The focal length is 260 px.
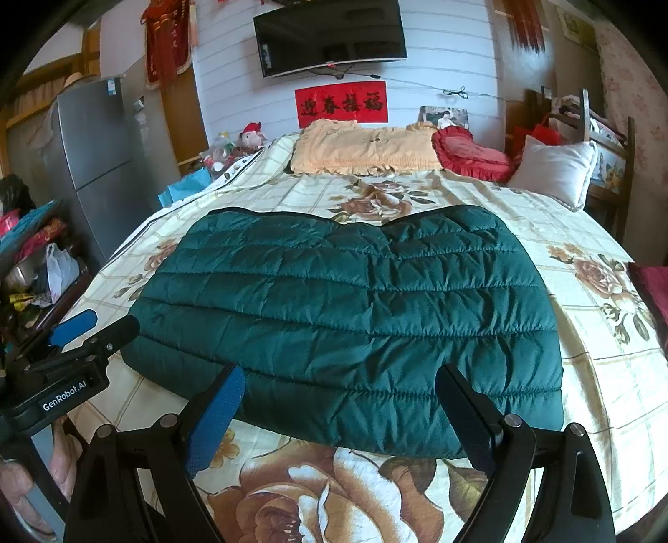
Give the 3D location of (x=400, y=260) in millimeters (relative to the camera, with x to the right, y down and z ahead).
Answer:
(58, -33, 229)

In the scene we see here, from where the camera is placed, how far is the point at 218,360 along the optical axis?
18.0 centimetres

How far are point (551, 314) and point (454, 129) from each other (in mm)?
1264

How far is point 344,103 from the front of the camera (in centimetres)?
107.5

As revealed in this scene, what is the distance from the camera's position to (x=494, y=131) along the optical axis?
3.111ft

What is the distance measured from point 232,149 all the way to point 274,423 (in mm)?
1389

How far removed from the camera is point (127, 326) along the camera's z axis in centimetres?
14.1

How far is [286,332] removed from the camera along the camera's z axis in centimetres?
17.9

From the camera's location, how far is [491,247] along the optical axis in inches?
8.45

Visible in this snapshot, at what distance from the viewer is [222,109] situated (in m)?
1.147

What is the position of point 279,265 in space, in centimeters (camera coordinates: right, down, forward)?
(-4.9, -2.7, 22.1)

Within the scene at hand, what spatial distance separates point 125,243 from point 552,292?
103.1 cm

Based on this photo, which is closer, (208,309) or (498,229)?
(208,309)

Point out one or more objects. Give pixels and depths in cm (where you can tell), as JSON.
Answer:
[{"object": "red banner", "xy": [342, 104], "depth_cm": 108.1}, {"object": "bed", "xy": [592, 376]}, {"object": "red cushion", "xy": [471, 154], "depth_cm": 83.0}, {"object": "dark green quilted jacket", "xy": [346, 317], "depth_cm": 18.4}, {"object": "grey refrigerator", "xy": [96, 158]}, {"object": "television", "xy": [329, 37]}]

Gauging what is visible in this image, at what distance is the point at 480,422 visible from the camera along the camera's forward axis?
67 mm

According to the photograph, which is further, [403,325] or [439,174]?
[439,174]

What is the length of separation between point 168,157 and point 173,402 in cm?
192.2
